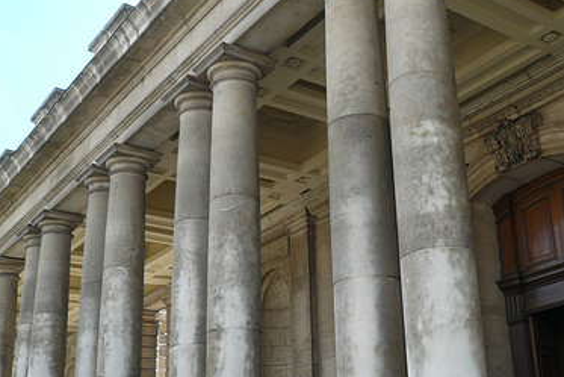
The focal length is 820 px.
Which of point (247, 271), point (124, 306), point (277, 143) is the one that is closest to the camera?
point (247, 271)

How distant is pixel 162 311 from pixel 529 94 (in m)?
23.0

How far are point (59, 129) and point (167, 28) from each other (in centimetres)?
594

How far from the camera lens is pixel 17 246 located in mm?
26095

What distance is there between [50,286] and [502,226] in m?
11.9

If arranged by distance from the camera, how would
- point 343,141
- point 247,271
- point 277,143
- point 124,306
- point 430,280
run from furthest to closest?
point 277,143, point 124,306, point 247,271, point 343,141, point 430,280

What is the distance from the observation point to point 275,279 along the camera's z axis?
26.6 meters

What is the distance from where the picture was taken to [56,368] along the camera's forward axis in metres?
21.5

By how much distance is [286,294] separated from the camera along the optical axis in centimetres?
2634

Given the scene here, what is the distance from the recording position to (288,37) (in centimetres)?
1537

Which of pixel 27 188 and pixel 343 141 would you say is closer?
pixel 343 141

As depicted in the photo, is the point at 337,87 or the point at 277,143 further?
the point at 277,143

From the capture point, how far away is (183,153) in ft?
54.7

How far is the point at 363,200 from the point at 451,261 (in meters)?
1.94

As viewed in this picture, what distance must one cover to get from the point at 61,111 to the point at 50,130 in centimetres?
99

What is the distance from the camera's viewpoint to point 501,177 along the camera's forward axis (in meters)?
18.0

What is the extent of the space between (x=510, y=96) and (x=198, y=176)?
279 inches

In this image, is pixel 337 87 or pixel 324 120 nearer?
pixel 337 87

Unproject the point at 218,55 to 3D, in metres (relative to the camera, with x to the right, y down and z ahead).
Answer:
(-1.19, -2.51, 15.65)

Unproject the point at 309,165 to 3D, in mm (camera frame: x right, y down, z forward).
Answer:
(761, -629, 22694)

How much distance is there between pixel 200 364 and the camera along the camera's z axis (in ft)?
49.5

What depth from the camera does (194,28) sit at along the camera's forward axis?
55.5 feet

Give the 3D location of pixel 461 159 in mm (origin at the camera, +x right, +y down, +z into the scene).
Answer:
(2356, -378, 10562)
